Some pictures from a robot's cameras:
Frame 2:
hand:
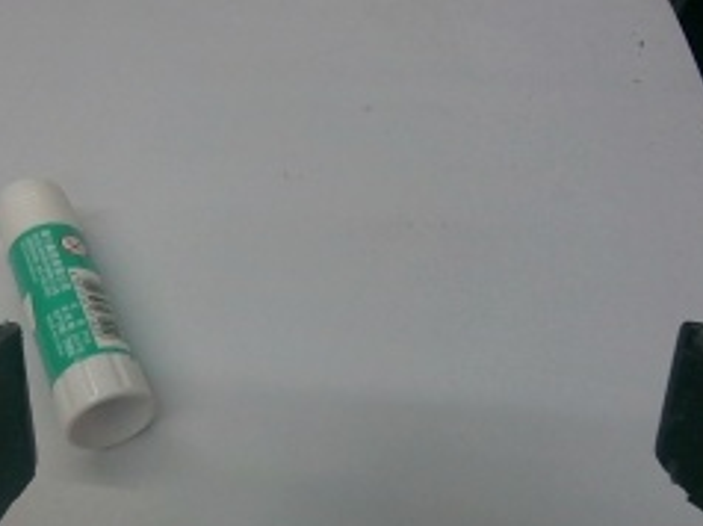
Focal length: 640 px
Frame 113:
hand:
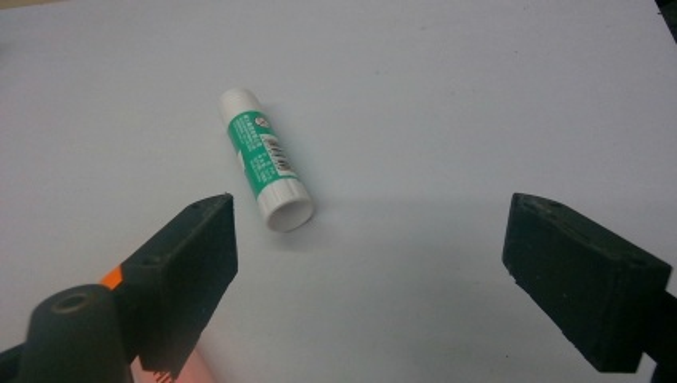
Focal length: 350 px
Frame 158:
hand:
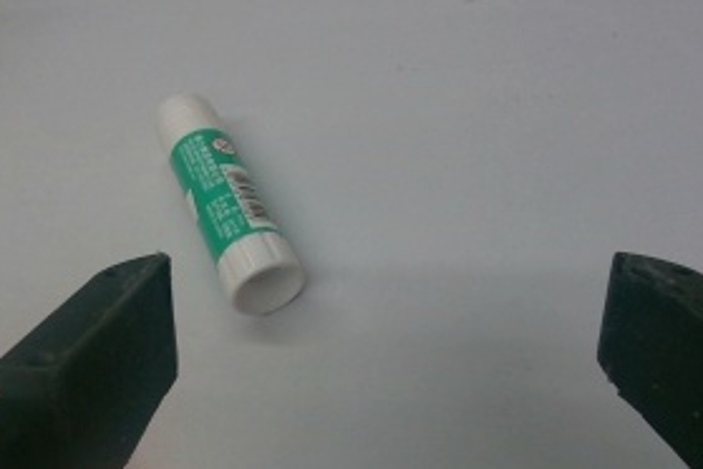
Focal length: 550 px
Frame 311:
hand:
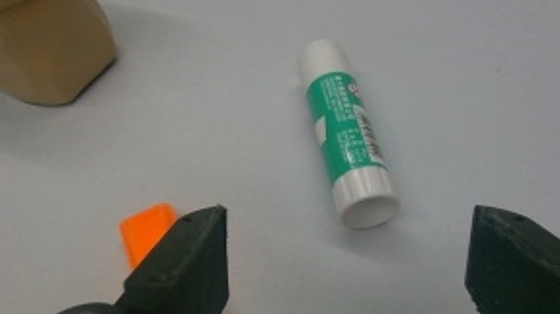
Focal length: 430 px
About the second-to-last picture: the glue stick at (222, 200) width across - 0.023 meters
